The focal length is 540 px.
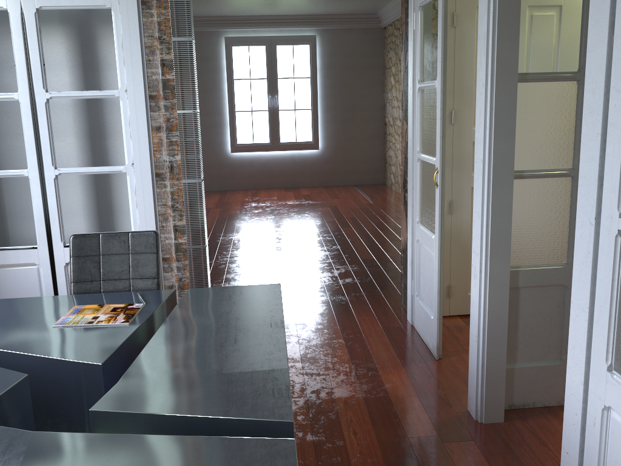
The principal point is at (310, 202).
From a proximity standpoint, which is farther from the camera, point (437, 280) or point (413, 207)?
point (413, 207)

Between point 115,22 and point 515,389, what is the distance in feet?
9.33

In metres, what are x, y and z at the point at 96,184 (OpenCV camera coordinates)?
(-1.38, -0.12, 3.47)

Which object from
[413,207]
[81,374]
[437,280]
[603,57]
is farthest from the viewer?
[413,207]

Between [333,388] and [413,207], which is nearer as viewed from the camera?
[333,388]

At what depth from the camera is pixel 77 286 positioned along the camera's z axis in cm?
259

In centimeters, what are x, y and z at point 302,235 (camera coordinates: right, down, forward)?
(-9, 38, 627)

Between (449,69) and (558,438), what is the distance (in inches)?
86.8

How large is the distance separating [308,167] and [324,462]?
773 centimetres

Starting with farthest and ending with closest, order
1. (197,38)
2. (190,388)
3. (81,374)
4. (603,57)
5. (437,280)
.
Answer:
(197,38), (437,280), (81,374), (190,388), (603,57)

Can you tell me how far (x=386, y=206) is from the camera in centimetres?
782

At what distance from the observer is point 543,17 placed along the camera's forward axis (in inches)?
91.7

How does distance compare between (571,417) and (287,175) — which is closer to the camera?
(571,417)

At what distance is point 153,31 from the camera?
2.99 m

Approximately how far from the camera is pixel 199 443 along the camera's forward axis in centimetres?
138

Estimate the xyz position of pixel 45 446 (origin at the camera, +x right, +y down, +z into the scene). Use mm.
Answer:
(-686, 629, 1389)

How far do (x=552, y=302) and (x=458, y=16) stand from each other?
1.87 meters

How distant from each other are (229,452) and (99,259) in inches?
61.4

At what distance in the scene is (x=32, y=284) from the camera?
320cm

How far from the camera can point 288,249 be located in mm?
5665

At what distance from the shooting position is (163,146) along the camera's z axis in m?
3.10

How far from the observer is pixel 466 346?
3330 millimetres

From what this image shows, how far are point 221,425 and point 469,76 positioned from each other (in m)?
2.77
